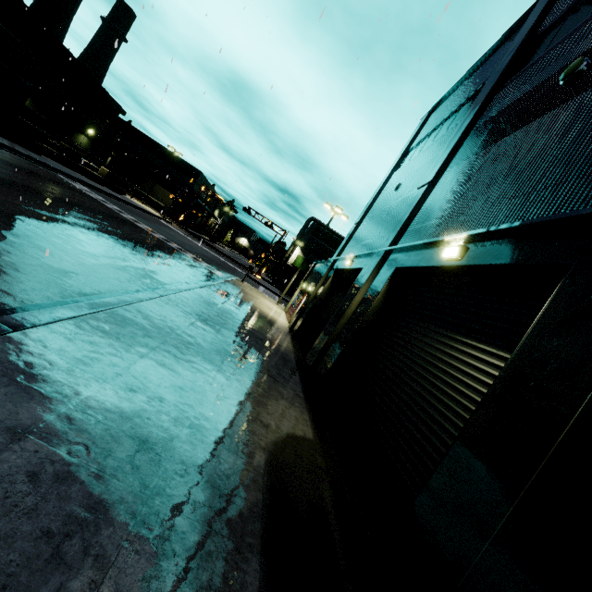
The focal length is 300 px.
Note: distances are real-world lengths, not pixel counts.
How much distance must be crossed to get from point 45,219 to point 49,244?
2.81m

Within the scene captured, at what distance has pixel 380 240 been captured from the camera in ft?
37.3

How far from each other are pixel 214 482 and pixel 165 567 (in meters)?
1.10

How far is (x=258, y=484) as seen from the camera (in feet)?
12.7

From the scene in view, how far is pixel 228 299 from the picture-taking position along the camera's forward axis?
1496 centimetres

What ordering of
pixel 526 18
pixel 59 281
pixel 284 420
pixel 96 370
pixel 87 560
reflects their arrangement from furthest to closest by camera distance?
pixel 526 18 > pixel 59 281 > pixel 284 420 > pixel 96 370 > pixel 87 560

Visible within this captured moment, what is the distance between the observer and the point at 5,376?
309cm

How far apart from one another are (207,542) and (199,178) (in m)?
63.3

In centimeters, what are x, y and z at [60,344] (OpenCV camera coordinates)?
(-325, 67, 409)

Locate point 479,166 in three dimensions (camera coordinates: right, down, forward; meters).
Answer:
(4.43, -3.11, 7.14)

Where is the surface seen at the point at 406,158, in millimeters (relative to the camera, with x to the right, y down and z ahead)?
(6302, -7831, 16875)

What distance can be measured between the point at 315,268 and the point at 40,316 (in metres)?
20.6

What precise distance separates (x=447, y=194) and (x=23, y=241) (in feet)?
35.6

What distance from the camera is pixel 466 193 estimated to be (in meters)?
6.93

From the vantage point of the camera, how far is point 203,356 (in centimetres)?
656

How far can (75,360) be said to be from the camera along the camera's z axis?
3973 millimetres

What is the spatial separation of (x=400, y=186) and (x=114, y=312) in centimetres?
1232

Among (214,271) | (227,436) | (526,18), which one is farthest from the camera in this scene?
(214,271)

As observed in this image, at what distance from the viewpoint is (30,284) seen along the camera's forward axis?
221 inches

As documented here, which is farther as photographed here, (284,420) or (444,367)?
(284,420)

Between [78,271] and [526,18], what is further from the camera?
[526,18]

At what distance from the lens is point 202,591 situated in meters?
2.35

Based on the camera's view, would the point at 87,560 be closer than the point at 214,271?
Yes
